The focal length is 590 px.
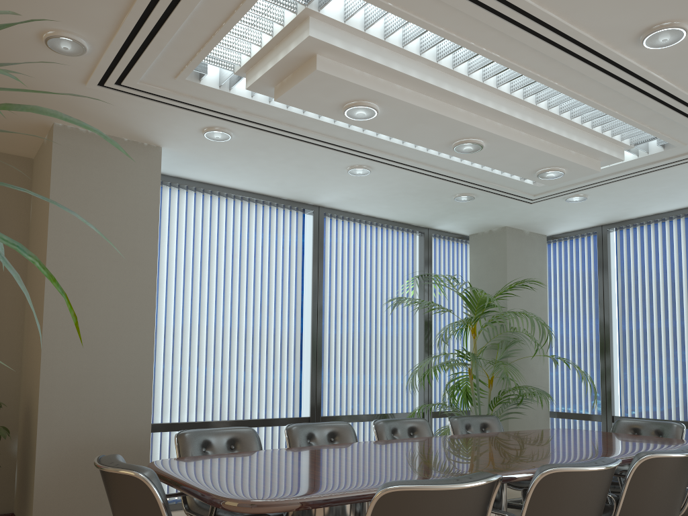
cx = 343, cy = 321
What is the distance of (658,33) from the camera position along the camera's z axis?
3.05 metres

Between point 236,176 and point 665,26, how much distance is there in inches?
142

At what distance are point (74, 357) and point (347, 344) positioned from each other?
312 centimetres

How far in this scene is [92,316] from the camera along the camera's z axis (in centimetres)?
438

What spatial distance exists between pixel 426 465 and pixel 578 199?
151 inches

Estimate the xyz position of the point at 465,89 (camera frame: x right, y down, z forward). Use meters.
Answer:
(0.74, -1.42, 3.62)

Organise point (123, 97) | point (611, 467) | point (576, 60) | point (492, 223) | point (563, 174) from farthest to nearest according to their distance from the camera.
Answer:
point (492, 223)
point (563, 174)
point (123, 97)
point (576, 60)
point (611, 467)

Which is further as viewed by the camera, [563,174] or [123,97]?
[563,174]

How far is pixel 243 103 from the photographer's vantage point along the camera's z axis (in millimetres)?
3962

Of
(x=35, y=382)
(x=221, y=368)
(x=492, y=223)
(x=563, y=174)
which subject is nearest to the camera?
(x=35, y=382)

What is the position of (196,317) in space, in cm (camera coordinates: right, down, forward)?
(-140, -3, 564)

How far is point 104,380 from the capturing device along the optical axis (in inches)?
173

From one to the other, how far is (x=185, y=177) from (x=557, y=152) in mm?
3254

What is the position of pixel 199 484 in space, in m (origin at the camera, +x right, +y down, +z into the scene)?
(-0.66, 0.74, 2.70)

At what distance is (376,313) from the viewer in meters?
6.98

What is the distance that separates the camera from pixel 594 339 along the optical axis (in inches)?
284

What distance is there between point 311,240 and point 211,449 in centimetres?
294

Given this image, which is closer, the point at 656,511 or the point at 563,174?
the point at 656,511

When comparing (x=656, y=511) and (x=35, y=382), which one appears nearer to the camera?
(x=656, y=511)

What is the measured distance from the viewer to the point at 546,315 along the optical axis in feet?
24.8

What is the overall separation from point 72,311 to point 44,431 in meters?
3.98

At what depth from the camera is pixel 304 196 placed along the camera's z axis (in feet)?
19.9

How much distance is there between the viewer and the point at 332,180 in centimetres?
554
